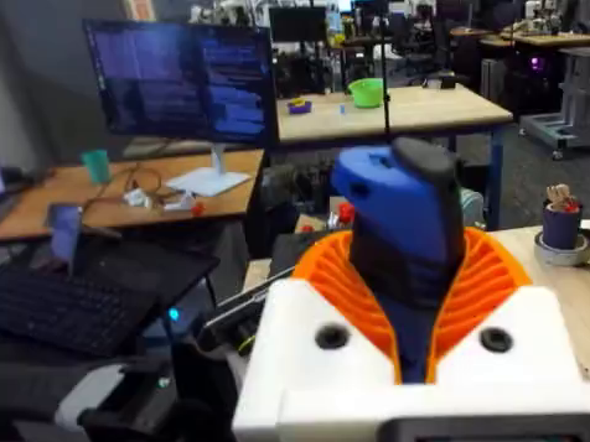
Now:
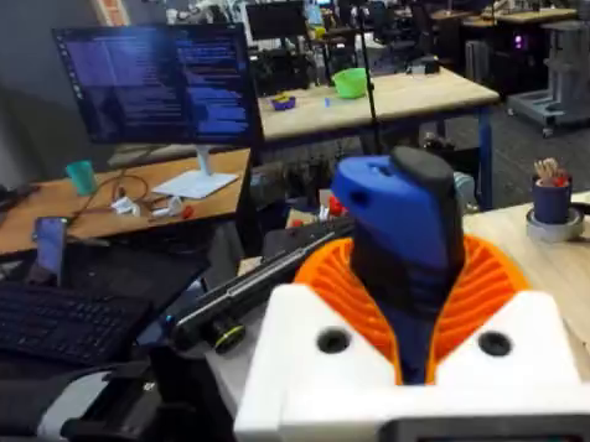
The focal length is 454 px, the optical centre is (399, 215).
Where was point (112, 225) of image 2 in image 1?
[123, 217]
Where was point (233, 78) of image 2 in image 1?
[255, 80]
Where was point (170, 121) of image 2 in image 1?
[189, 118]
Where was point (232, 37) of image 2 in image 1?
[257, 40]
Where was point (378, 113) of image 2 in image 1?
[392, 124]
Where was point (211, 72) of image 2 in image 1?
[234, 73]
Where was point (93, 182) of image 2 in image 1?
[107, 172]
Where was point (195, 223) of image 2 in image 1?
[205, 220]
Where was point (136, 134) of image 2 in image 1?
[155, 128]
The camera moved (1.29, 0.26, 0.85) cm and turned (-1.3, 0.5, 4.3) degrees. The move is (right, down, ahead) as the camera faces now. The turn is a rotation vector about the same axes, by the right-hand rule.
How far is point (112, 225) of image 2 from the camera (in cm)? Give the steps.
Same point in image 1: (123, 217)
Lens distortion: small
With the camera's turn undone = (123, 217) rotated by (1.3, -0.5, -4.3) degrees = (118, 228)
Disparity in x = 118 - 112 = 6 px, too small to triangulate
Depth by eye ≈ 111.0 cm
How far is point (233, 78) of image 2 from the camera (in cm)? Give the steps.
Same point in image 1: (255, 80)
Lens distortion: small
With the camera's turn undone = (255, 80) rotated by (1.3, -0.5, -4.3) degrees = (239, 80)
Disparity in x = 239 - 233 = 6 px, too small to triangulate
Depth by eye ≈ 115.8 cm
